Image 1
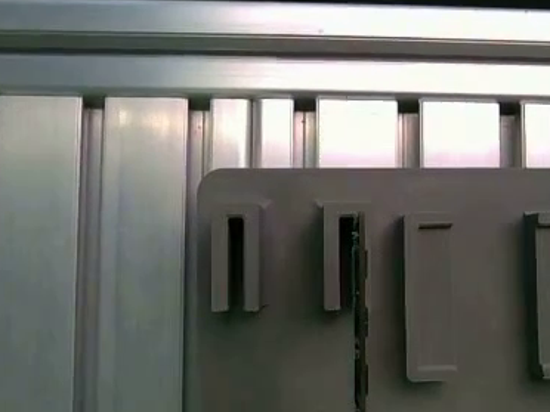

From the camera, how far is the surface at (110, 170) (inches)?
8.8

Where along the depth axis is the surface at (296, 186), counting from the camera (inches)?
8.4

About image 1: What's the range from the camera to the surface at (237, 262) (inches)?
7.8

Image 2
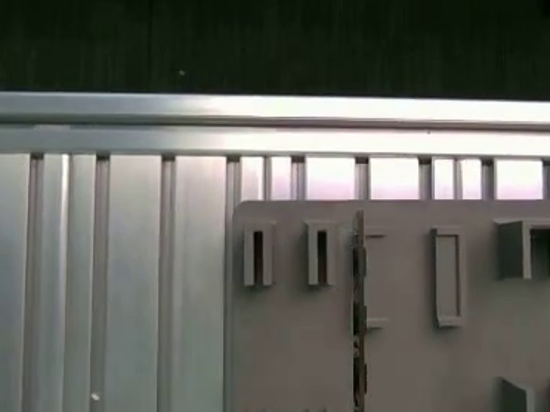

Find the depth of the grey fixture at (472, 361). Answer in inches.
13.5

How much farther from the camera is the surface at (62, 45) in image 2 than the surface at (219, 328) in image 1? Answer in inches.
39.2

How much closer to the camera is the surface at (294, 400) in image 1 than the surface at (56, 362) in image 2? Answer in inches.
5.9

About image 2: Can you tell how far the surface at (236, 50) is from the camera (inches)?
47.0

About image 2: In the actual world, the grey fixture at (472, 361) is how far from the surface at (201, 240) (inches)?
7.0

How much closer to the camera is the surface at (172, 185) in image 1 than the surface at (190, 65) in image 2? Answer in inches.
38.3

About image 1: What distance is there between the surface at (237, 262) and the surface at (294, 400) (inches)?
2.2

